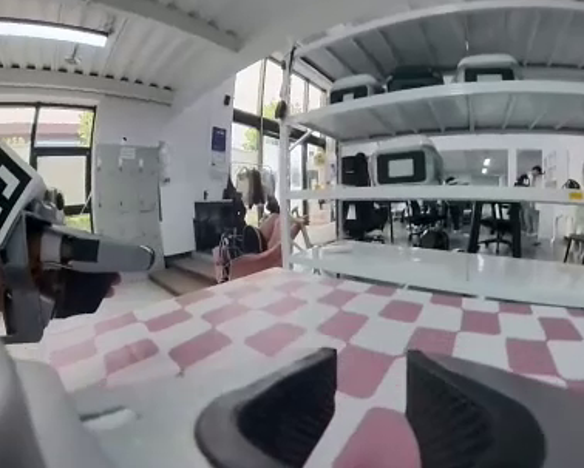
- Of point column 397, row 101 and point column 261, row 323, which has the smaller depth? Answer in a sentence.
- Weighing point column 397, row 101 against point column 261, row 323 for camera distance, the nearer is point column 261, row 323.
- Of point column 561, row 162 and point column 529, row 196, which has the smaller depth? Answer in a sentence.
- Weighing point column 561, row 162 against point column 529, row 196 for camera distance, the nearer is point column 529, row 196.
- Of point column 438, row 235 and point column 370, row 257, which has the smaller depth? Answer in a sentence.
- Weighing point column 438, row 235 against point column 370, row 257 for camera distance, the nearer is point column 370, row 257.
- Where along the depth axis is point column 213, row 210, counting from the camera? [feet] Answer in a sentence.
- Seen from the camera, point column 213, row 210 lies at a depth of 14.2 feet.
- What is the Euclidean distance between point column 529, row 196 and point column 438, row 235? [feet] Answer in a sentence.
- The straight-line distance between point column 529, row 196 and point column 438, row 235 is 5.6 feet.
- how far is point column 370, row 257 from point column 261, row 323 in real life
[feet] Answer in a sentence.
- The vector from point column 261, row 323 to point column 370, row 257 has a length of 3.3 feet.
